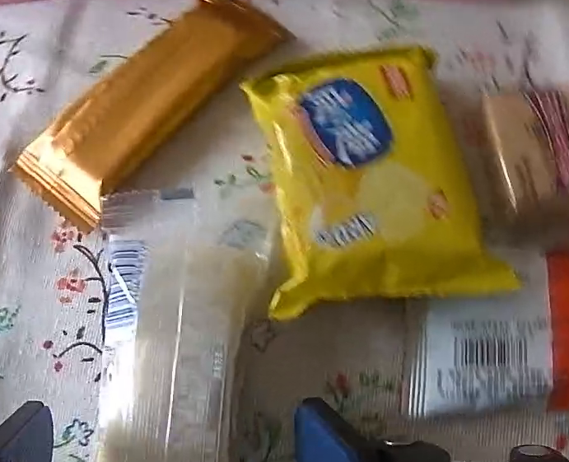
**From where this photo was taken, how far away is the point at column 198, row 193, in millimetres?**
I'd estimate 191 mm.

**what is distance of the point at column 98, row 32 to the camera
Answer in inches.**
It's 8.9 in away.

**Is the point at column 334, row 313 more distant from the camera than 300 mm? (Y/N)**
N

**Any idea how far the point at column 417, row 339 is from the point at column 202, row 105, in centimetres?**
roughly 10.4 cm

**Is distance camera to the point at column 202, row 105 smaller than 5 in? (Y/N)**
N

